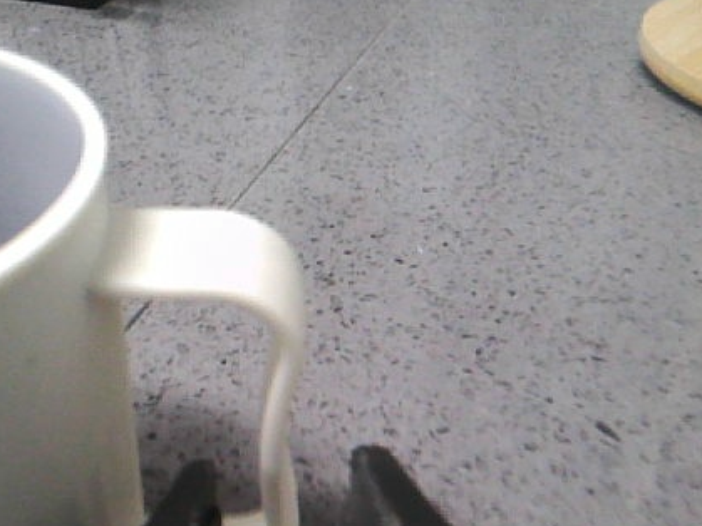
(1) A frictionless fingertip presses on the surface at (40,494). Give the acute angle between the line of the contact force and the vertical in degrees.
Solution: 87°.
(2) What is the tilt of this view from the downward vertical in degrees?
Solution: 54°.
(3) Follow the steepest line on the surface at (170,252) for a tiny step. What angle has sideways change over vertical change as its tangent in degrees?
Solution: 77°.
